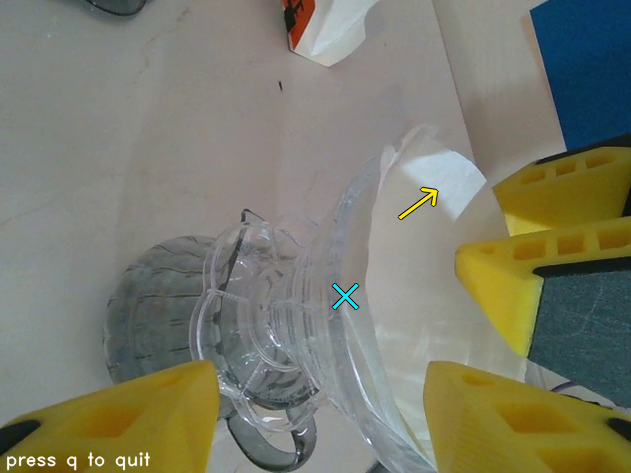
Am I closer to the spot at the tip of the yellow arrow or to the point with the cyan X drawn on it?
The point with the cyan X drawn on it
